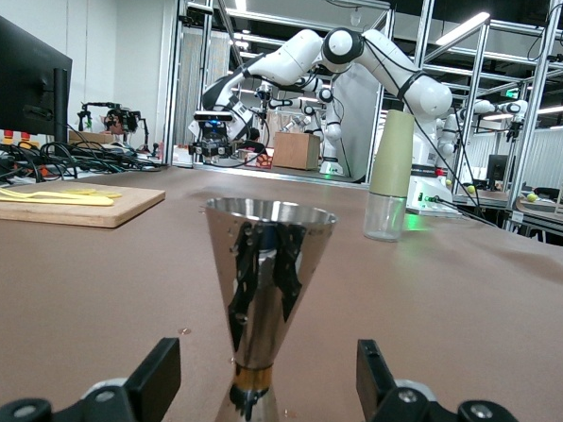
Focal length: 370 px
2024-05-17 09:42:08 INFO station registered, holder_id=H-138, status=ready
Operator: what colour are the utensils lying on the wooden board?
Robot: they're yellow.
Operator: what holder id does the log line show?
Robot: the holder id is H-138.
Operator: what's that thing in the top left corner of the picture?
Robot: it's a black computer monitor.
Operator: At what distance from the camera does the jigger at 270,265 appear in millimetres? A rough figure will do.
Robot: 112
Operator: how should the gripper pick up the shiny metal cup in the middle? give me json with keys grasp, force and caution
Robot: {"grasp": "close the jaws evenly around the narrow waist", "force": "gentle but firm", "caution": "the polished metal may be slippery, so lift slowly and keep it upright"}
